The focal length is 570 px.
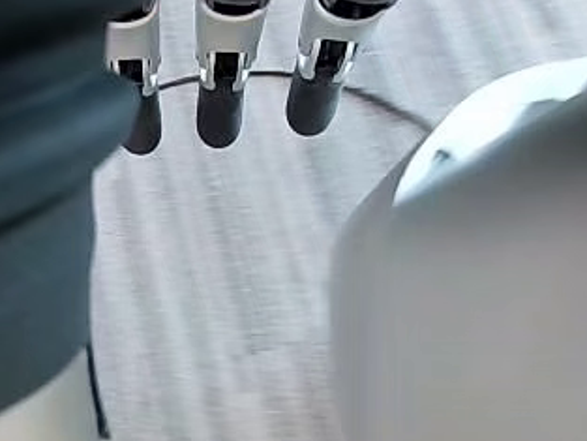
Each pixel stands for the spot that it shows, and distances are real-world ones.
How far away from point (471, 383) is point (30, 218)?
0.08 metres

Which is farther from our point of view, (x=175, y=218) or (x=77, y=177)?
(x=175, y=218)

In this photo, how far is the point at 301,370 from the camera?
57.3 centimetres

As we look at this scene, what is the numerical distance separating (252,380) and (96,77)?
0.55m

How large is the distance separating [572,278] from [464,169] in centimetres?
3.3

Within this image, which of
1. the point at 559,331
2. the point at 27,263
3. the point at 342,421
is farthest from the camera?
the point at 342,421

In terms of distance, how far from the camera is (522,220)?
4.26 inches

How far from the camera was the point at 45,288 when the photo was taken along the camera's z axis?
0.198 feet

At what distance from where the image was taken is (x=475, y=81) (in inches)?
22.03

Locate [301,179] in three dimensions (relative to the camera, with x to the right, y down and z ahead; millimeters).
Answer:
(7, -42, 591)

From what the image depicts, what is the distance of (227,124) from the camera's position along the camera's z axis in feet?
0.64

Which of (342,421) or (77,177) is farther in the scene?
(342,421)

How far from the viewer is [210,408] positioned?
1.942 feet

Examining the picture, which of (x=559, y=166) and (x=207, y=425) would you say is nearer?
(x=559, y=166)

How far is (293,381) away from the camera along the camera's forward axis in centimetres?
57.4

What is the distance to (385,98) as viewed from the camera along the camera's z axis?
0.58 m

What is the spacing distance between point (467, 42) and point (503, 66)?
0.128 ft

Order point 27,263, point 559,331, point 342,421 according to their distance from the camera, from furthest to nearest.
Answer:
point 342,421
point 559,331
point 27,263

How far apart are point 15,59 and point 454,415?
0.305 ft

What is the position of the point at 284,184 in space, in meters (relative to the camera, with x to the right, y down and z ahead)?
(-0.010, -0.037, 0.594)

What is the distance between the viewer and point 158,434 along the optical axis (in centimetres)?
60.2

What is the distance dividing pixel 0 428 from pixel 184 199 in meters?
0.57

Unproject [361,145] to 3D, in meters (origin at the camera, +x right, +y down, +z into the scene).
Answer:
(0.065, -0.075, 0.580)
